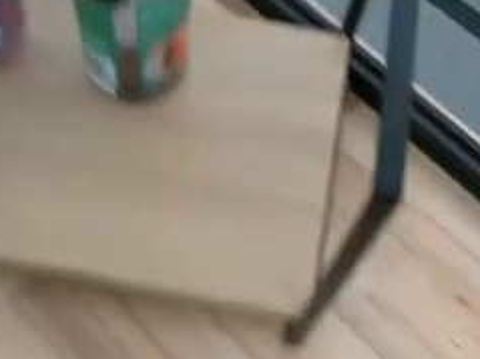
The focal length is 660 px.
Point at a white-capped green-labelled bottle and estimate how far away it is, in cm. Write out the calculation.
Pixel: (137, 27)
Opposite edges: (75, 7), (189, 7)
Size in the image = 189 - 75 = 114 px
Physical size ≈ 6.0 cm
Depth = focal length · physical size / size in the image = 660 · 6.0 / 114 = 34.7 cm
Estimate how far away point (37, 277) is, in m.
0.398
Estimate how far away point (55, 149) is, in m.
0.381
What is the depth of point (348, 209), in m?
0.426
